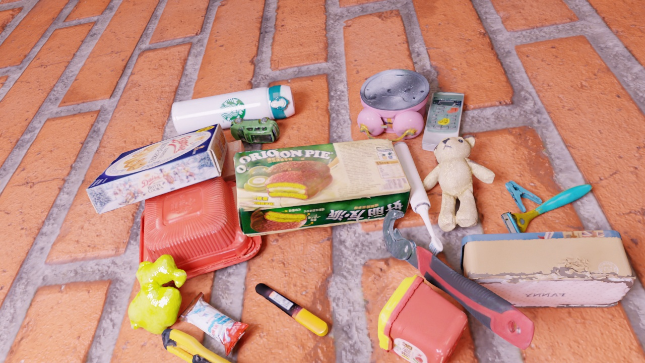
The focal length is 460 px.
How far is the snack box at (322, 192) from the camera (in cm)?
66.9
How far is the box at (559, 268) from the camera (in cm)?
53.0
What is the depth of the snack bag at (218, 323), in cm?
59.5
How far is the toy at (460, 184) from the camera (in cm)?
65.4
